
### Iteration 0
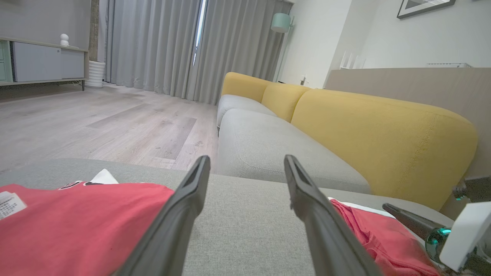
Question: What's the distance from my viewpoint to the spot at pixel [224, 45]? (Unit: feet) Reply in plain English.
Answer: Estimated at 10.9 feet.


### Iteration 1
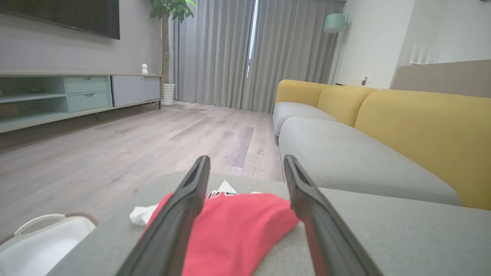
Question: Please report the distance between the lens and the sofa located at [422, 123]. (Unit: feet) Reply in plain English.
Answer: That's 3.0 feet.

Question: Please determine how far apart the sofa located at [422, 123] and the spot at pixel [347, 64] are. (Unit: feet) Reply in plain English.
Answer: 7.1 feet


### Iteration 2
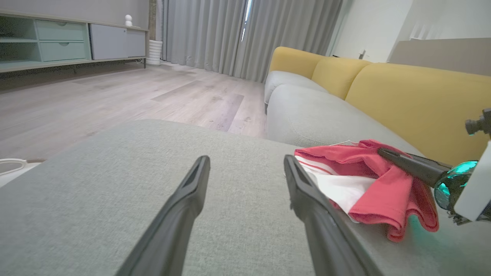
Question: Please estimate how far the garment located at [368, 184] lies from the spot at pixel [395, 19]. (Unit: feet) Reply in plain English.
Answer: About 6.9 feet, straight-line.


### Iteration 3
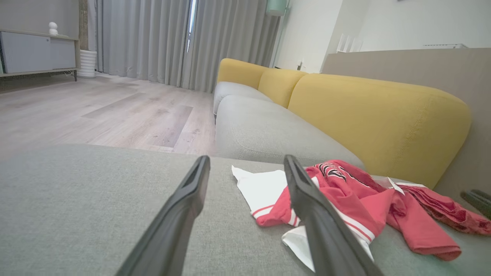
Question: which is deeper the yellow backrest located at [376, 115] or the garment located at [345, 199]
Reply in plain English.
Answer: I'd go with the yellow backrest.

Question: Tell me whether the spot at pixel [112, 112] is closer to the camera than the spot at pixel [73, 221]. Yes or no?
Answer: no

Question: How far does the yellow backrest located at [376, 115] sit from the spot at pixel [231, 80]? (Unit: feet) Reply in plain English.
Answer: Around 7.4 feet.

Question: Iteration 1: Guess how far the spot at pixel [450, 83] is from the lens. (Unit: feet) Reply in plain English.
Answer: Depth: 3.6 feet.

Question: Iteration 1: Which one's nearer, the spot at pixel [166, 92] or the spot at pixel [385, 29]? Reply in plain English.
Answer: Pretty sure it's the spot at pixel [385, 29].


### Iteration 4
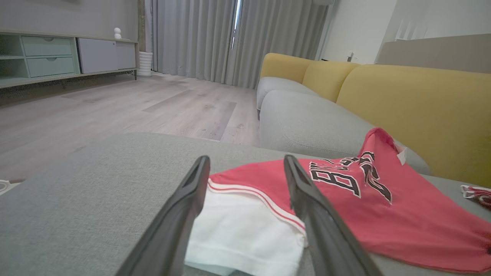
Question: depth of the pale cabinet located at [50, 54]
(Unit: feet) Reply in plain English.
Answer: Approximately 4.6 feet.

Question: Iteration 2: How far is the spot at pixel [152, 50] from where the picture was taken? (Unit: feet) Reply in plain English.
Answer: It's roughly 9.0 feet from the lens.

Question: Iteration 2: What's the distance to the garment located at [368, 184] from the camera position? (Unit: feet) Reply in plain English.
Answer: That's 0.9 feet.

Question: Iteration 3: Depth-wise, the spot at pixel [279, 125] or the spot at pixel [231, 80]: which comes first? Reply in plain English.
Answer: Closer: the spot at pixel [279, 125]

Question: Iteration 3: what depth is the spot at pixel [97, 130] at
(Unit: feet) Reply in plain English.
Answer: Roughly 4.0 feet.

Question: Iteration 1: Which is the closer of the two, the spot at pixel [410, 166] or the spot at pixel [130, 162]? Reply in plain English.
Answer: The spot at pixel [410, 166], I think.

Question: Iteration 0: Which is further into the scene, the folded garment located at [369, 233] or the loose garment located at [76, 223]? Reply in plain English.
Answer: The farther one is the folded garment.

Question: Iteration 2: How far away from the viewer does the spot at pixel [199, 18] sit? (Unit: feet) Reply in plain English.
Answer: I'd estimate 10.5 feet.

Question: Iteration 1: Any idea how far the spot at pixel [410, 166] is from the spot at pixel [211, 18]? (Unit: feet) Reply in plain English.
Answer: Looks like 12.2 feet.

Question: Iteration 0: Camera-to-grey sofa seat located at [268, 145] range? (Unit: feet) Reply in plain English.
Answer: 2.5 feet.

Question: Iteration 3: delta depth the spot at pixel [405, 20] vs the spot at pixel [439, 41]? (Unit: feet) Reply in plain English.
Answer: 0.7 feet farther.

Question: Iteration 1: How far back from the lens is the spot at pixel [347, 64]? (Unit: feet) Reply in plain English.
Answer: The spot at pixel [347, 64] sits about 8.8 feet away.

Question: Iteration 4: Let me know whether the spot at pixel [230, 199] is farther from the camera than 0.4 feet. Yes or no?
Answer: yes

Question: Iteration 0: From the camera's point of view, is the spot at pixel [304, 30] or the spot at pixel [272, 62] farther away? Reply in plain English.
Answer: That's the spot at pixel [272, 62].

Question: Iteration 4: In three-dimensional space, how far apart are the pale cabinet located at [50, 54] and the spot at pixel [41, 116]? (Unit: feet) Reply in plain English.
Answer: Somewhere around 2.0 feet.

